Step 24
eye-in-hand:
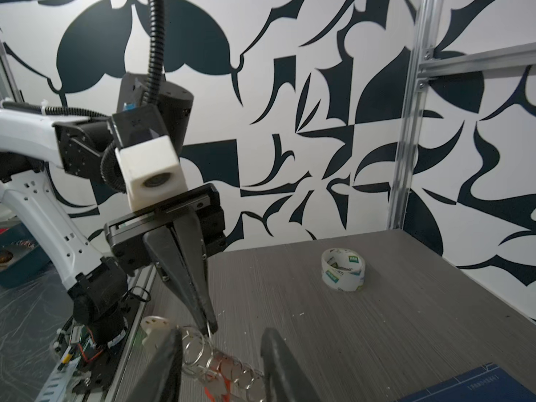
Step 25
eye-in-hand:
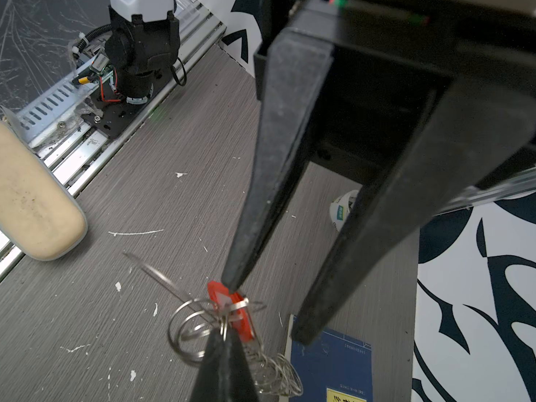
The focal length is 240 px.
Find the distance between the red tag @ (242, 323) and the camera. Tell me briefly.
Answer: Depth: 96 mm.
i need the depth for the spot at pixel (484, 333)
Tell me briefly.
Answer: 565 mm from the camera.
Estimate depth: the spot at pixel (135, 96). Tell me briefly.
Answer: 374 mm.
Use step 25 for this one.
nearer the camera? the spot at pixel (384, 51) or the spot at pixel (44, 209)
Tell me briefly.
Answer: The spot at pixel (384, 51) is closer.
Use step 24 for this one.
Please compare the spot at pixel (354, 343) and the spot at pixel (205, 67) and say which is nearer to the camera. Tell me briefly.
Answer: That would be the spot at pixel (354, 343).
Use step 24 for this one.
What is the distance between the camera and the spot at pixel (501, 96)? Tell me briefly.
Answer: 552 mm or so.
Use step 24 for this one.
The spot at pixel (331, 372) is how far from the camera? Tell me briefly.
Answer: I'd estimate 404 mm.
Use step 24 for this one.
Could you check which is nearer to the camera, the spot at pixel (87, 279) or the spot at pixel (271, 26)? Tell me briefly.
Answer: Looks like the spot at pixel (87, 279).
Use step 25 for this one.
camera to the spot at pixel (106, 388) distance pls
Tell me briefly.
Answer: The spot at pixel (106, 388) sits about 267 mm away.
